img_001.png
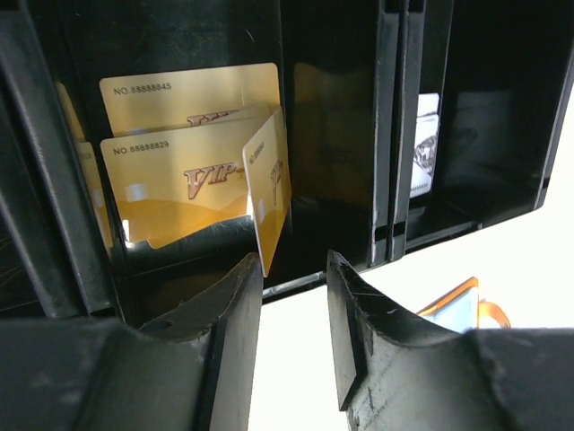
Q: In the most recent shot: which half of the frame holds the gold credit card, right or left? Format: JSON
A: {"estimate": "left"}
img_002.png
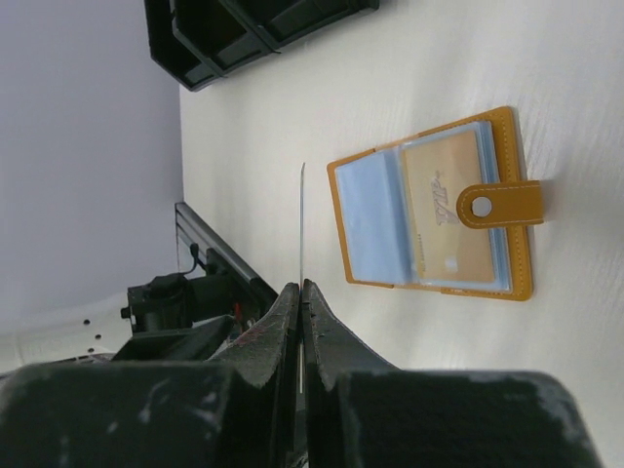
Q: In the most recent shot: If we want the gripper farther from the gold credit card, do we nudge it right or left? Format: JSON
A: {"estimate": "left"}
